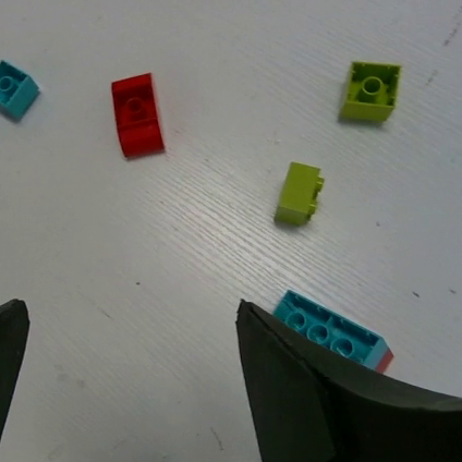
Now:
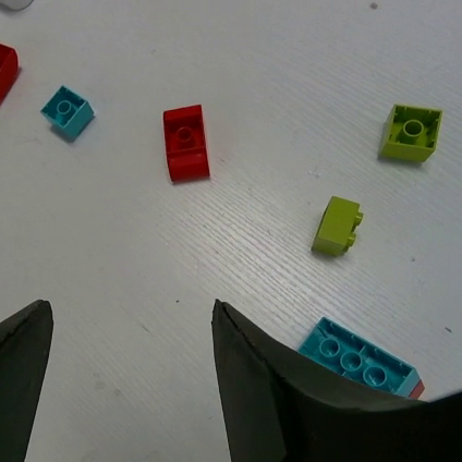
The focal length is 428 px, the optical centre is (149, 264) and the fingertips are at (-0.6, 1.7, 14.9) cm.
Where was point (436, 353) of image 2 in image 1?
[404, 319]
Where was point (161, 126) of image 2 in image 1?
[110, 99]
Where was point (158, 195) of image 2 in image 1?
[112, 172]
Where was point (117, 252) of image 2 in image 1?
[72, 235]
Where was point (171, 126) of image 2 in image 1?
[120, 98]
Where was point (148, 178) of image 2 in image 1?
[100, 154]
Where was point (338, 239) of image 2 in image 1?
[300, 207]
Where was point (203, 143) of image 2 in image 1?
[155, 114]
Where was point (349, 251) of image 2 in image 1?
[312, 219]
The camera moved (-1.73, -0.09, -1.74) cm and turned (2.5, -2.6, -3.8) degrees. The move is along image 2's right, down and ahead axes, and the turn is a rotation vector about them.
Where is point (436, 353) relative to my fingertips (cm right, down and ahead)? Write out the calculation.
Match in image 1: (404, 319)
Lens distortion: small
Without the rotation = (404, 319) rotated by (-2.5, 2.6, 3.8) degrees = (428, 358)
Parallax in x = 428 - 436 = -8 px, too small to triangulate
Depth ≈ 28.2 cm
Right of the camera ≈ 19.2 cm
Down from the camera ≈ 5.9 cm
From the fingertips = (right, down, depth) - fingertips = (19.2, 5.9, 28.2) - (-0.6, 1.7, 14.9) = (19.8, 4.2, 13.3) cm
Is that point where the fingertips would close? no
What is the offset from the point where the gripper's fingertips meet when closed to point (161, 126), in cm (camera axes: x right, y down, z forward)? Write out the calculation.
Match in image 1: (110, 99)
Lens distortion: small
Without the rotation = (110, 99) rotated by (-2.5, 2.6, 3.8) degrees = (140, 119)
Parallax in x = 140 - 161 = -21 px
Pixels from centre = 140 - 149 = -9 px
Depth = (focal length * move right - pixels from centre * move ahead) / parallax = (428 * (-1.73) - (-9) * (-1.74)) / (-21) = (-740.44 - 15.66) / (-21) = -756.1 / (-21) = 36.0 cm
Right of the camera = (x - centre x) * depth / focal length = (161 - 149) * 36.0 / 428 = 1.0 cm
Down from the camera = (y - centre y) * depth / focal length = (126 - 264) * 36.0 / 428 = -11.6 cm
From the fingertips = (right, down, depth) - fingertips = (1.0, -11.6, 36.0) - (-0.6, 1.7, 14.9) = (1.6, -13.3, 21.1) cm
Is that point where the fingertips would close? no
